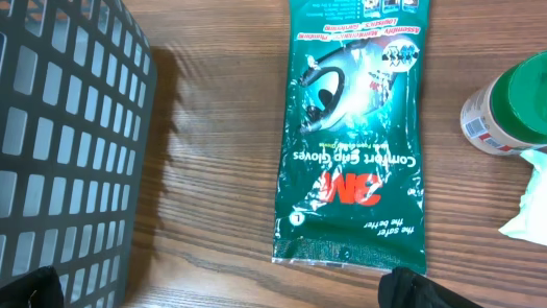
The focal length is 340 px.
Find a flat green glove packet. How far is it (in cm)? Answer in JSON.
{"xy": [356, 123], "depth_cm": 33.5}
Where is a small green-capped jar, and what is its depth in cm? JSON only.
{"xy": [517, 109], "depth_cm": 24.4}
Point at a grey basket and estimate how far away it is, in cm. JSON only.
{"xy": [16, 134], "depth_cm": 19.1}
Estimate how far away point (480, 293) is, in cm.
30.7
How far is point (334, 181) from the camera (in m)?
0.335
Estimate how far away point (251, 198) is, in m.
0.370
